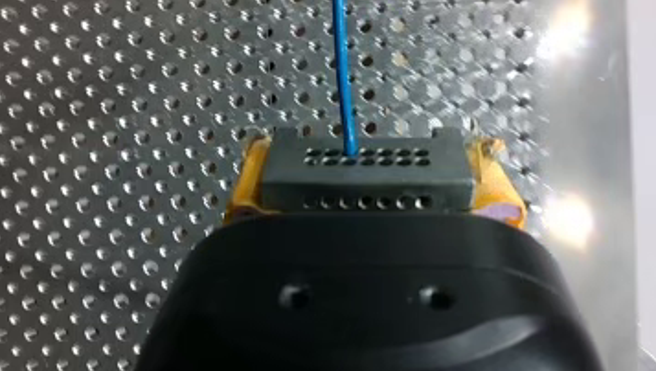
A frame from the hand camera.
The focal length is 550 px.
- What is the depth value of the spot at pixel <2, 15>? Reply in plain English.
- The camera depth at the spot at pixel <2, 15> is 35.2 centimeters.
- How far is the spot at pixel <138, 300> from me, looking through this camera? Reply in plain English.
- The spot at pixel <138, 300> sits 34.8 centimeters from the camera.
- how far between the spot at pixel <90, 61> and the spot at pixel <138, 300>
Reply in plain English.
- Between the spot at pixel <90, 61> and the spot at pixel <138, 300>, the distance is 15.1 centimeters.
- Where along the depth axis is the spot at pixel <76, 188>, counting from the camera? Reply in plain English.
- From where the picture was taken, the spot at pixel <76, 188> is about 35.0 centimeters away.
